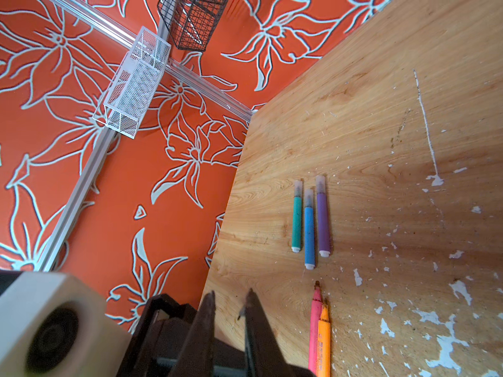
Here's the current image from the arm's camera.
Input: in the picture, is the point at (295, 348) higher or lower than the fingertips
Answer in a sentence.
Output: In the picture, the point at (295, 348) appears lower than the fingertips.
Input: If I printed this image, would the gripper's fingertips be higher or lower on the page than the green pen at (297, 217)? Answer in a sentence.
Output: In the image, the gripper's fingertips appear lower than the green pen at (297, 217).
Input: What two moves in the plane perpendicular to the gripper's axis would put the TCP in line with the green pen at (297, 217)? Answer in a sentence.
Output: To center the green pen at (297, 217) on the tool axis, the gripper moves 129 mm to the right and 146 mm down.
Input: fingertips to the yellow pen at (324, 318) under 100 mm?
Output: nope
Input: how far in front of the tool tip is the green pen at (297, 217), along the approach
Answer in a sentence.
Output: Along the tool axis, the green pen at (297, 217) sits beyond the tool tip by 261 mm.
